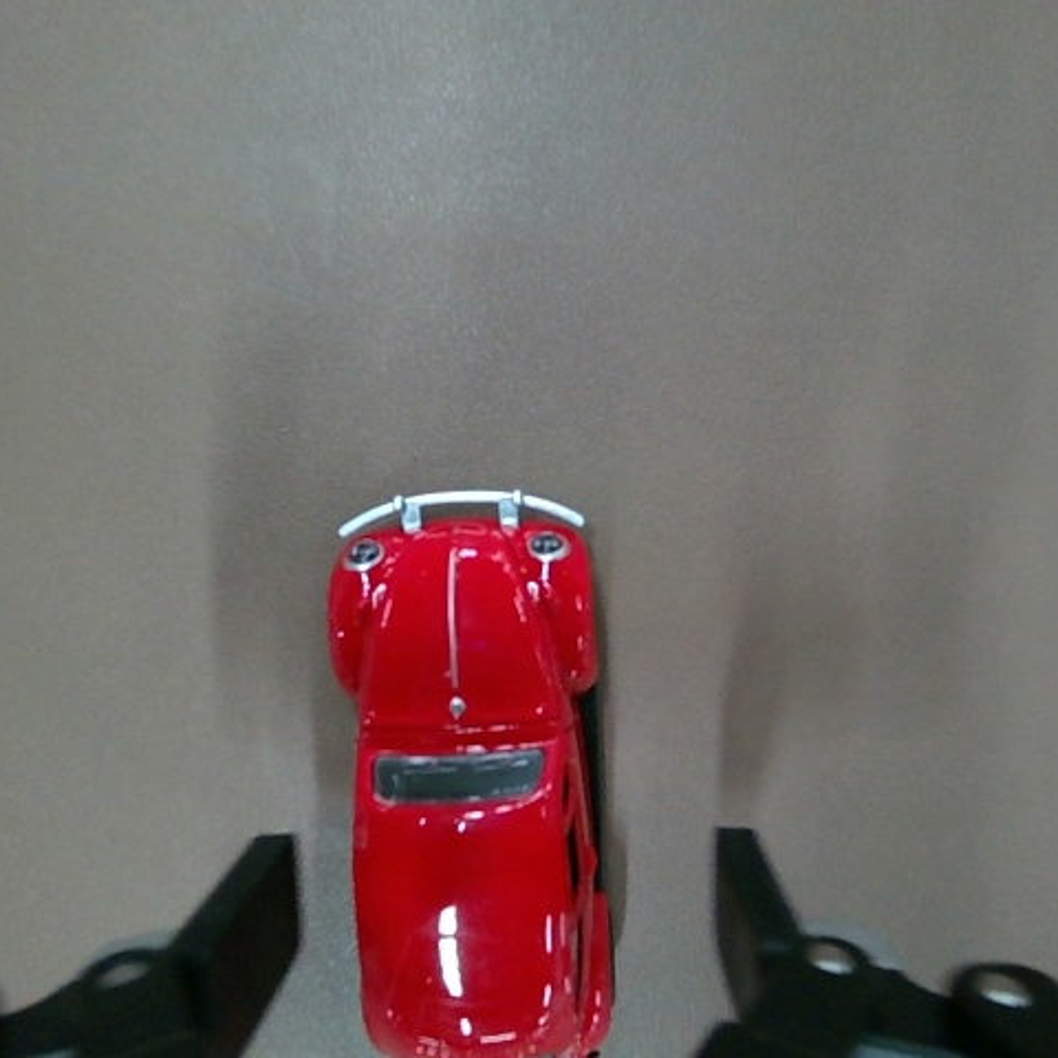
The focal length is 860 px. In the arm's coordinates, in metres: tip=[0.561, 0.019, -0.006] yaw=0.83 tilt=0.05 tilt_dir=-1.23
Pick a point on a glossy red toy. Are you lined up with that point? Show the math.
Glossy red toy: pixel (463, 660)
Spot straight below the gripper: (508, 861)
Error right in the image ≈ -0.004 m
Error up in the image ≈ 0.046 m
Image right, in the arm's axes = (cos(yaw), sin(yaw)) = (cos(0.83), sin(0.83)) = (0.675, 0.738)
Image up, in the arm's axes = (-sin(yaw), cos(yaw)) = (-0.738, 0.675)
Move = error right × image right + error up × image up = -0.004 × (0.675, 0.738) + 0.046 × (-0.738, 0.675) = (-0.037, 0.028) m
Goal = tip + move = (0.561, 0.019) + (-0.037, 0.028) = (0.524, 0.047) m
Length of the move = √((-0.037)² + 0.028²) = 0.046 m
Lined up (within 0.02 m)? 0.046 ≥ 0.02, so no
